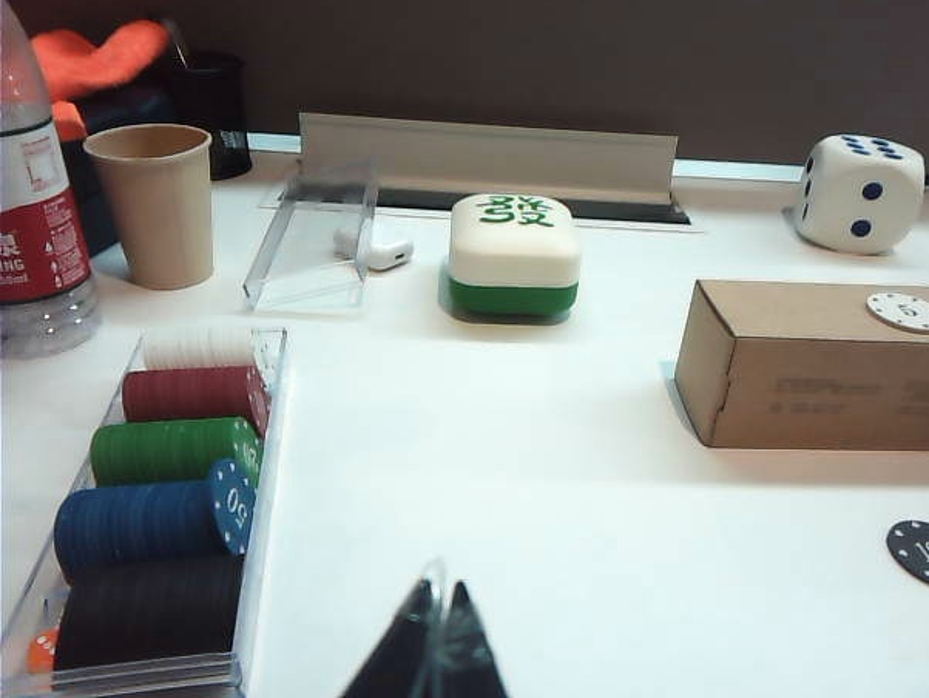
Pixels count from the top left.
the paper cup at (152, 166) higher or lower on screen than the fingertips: higher
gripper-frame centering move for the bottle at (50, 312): left: 9.6 in / down: 4.0 in
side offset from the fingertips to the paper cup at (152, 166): left: 8.2 in
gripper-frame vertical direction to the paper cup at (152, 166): down
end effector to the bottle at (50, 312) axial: 10.9 in
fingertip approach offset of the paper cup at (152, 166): 13.9 in
